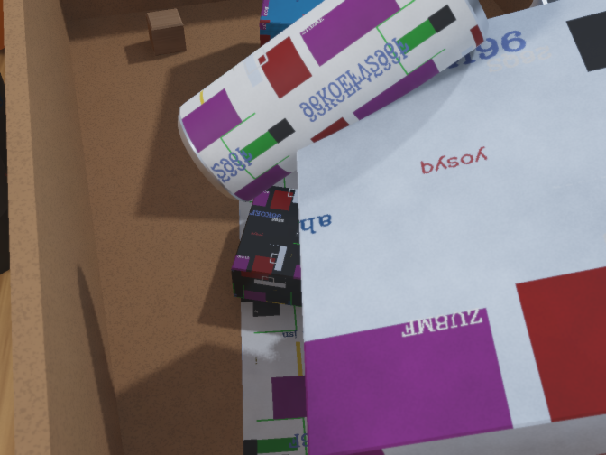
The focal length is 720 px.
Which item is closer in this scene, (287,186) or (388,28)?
(388,28)

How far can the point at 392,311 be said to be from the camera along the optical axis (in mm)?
245

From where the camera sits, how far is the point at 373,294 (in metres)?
0.252

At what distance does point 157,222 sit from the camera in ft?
1.541

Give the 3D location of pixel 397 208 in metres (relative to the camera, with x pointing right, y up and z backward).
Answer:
(0.036, 0.007, -0.272)

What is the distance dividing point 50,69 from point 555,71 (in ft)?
0.868

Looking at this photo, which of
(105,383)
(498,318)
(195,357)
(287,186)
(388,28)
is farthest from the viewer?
(287,186)

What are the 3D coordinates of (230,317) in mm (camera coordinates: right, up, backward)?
(-42, -52, -420)

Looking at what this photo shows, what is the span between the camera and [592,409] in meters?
0.206

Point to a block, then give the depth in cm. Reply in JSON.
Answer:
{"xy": [166, 32], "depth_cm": 58.1}

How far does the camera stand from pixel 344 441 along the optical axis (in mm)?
222

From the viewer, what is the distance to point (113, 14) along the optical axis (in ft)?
2.084

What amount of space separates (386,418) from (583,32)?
185 millimetres

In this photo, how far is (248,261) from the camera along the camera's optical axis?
41.3cm

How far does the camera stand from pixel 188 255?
0.451 metres

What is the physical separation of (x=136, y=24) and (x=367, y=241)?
436 millimetres

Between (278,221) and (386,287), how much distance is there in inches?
7.44

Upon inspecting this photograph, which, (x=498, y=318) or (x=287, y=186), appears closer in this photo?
(x=498, y=318)
